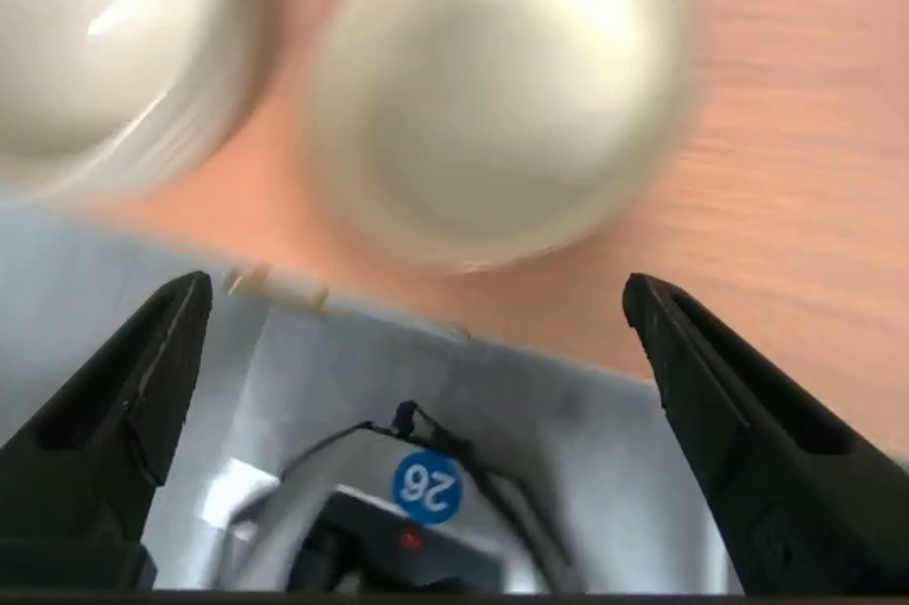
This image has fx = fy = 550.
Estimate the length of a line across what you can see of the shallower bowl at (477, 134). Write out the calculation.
Real size: about 13.3 cm
Endpoints: (306, 134), (680, 134)
Size in the image = 680 - 306 = 374 px
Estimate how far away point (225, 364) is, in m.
1.022
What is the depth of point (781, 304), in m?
0.178
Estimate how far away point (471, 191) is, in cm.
21.8
